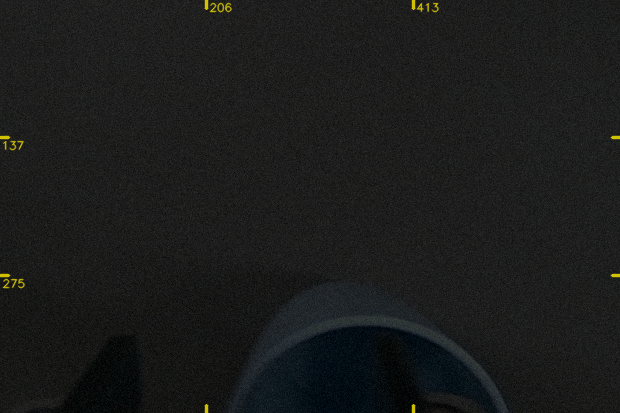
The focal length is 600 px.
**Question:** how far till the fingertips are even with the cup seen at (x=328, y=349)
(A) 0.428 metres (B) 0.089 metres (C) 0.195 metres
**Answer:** (B) 0.089 metres

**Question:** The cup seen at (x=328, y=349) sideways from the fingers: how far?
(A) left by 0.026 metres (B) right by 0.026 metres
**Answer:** (B) right by 0.026 metres

